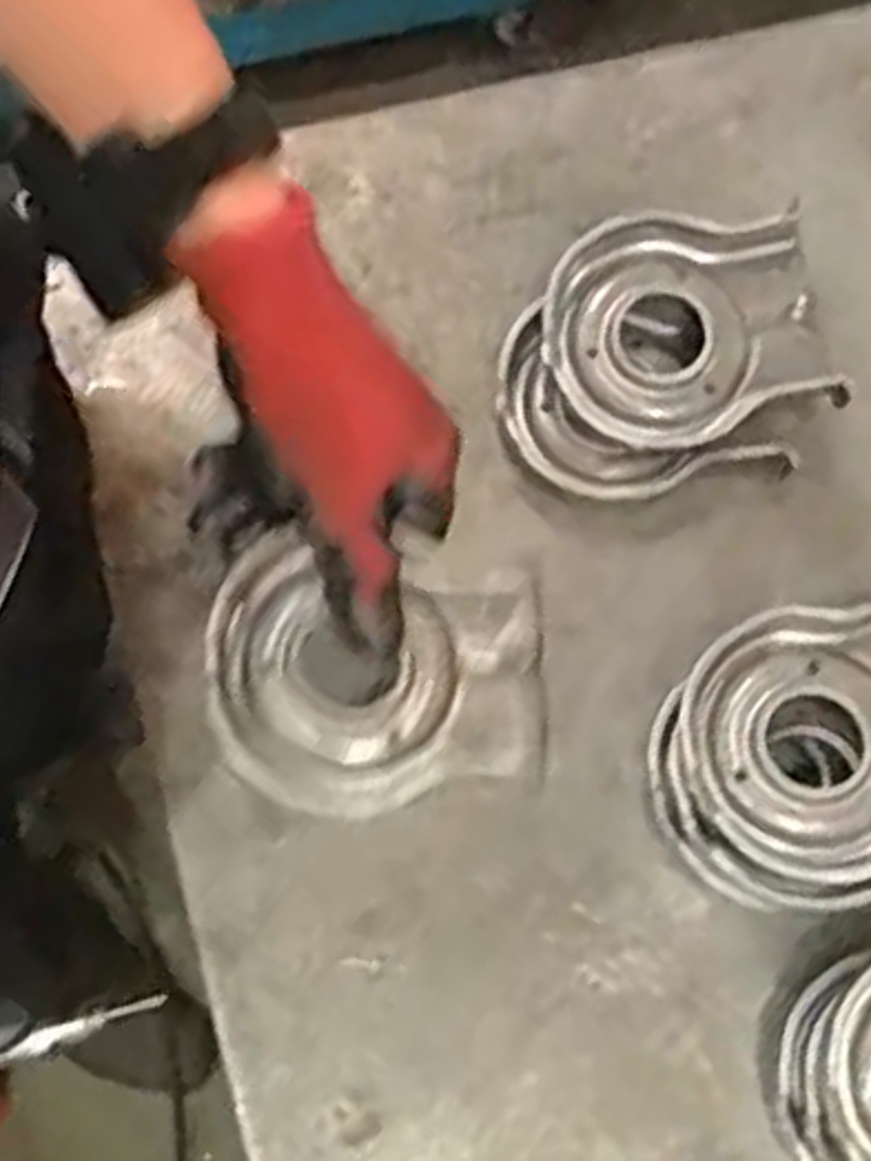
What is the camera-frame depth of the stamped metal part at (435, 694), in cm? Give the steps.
Edge pixels: (203, 667), (540, 667)
Physical span across the line of sight ≈ 12.4 cm
Apparent span = 540 - 203 = 337 px
Focal length ≈ 1310 px
Depth = focal length * physical span / apparent span = 1310 * 12.4 / 337 = 48.2 cm
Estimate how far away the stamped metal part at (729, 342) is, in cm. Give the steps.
Edge pixels: (549, 377), (845, 377)
Physical span across the line of sight ≈ 13.0 cm
Apparent span = 845 - 549 = 296 px
Depth = focal length * physical span / apparent span = 1310 * 13.0 / 296 = 57.5 cm
